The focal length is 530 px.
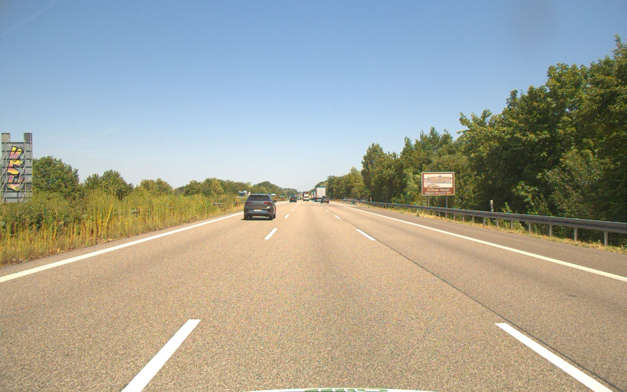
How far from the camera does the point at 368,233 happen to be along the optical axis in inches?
841

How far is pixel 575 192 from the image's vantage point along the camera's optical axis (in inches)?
1112

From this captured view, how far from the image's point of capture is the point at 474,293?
27.5 feet

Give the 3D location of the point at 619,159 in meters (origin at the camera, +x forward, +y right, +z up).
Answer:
(21.79, 12.43, 1.30)

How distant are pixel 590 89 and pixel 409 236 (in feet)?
30.6

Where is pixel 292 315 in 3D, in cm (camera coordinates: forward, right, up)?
(678, -33, -150)

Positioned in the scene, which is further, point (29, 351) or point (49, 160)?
point (49, 160)

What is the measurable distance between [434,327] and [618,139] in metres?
20.4

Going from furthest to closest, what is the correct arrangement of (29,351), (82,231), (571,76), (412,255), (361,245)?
1. (571,76)
2. (82,231)
3. (361,245)
4. (412,255)
5. (29,351)

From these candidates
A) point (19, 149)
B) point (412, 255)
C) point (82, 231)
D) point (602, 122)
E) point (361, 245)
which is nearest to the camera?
point (412, 255)

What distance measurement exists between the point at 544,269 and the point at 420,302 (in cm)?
493

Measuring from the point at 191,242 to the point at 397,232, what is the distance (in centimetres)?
940

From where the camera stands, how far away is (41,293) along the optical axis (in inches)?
317

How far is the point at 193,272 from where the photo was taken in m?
10.3

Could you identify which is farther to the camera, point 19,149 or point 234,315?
point 19,149

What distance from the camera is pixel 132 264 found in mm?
11489

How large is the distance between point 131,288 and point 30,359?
11.6ft

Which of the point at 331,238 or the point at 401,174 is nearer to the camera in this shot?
the point at 331,238

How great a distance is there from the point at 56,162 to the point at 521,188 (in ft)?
208

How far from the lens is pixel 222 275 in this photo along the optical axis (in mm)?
9841

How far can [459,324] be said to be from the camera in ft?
20.7

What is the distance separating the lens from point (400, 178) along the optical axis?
74881 mm

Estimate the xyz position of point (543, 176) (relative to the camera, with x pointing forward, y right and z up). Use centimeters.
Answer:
(3139, 1340, 91)
